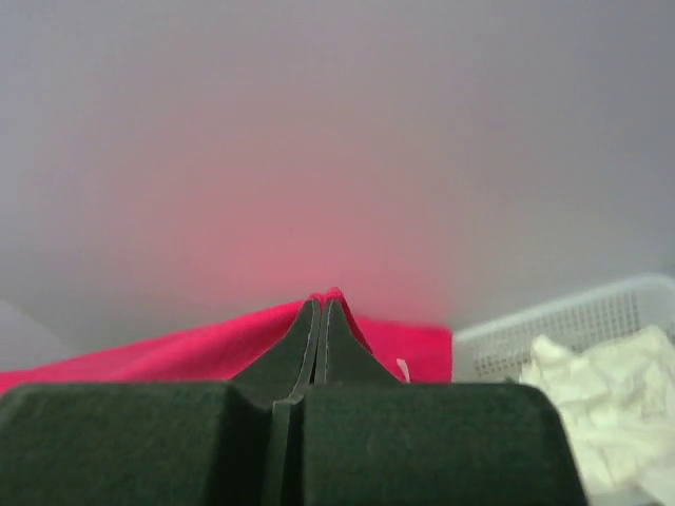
### Is the distance from the camera to point (149, 261) smaller than the distance from the camera to the basket at pixel (603, 317)? (Y/N)
N

### What distance is point (545, 43) from the camera at? A rough figure will do.
40cm

### Looking at this photo, is point (111, 242) or point (505, 207) farther from where the picture was taken?
point (111, 242)

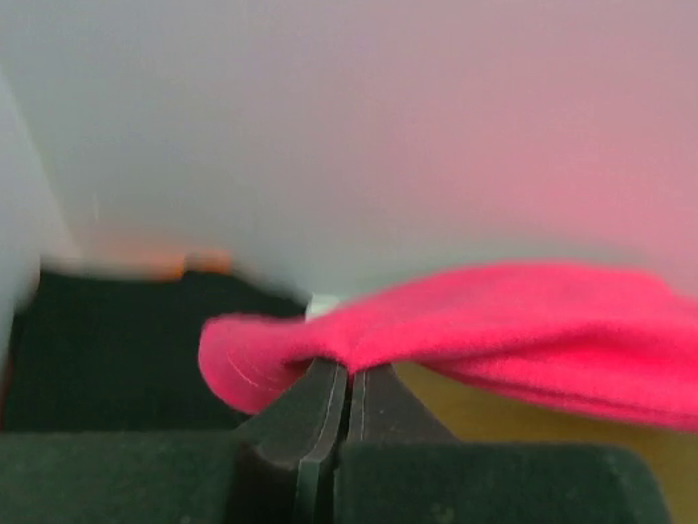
### Is the distance from the camera to point (87, 51) smaller than the distance from the camera to point (462, 180)? (Y/N)
Y

### What distance is point (73, 332) from the camera at? A rough figure will do.
51cm

### Looking at this photo, is point (295, 24) or point (77, 310) farther from where the picture was taken?
point (77, 310)

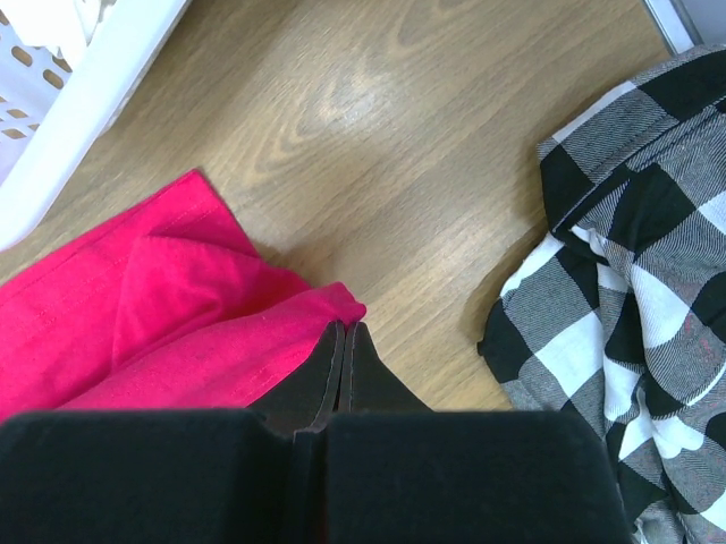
### Is the distance from the camera to the red cloth at pixel (170, 329) smaller than the distance from the camera to point (707, 111)? (Y/N)
N

### What distance is point (652, 19) from the camera at? A rough figure will do.
22cm

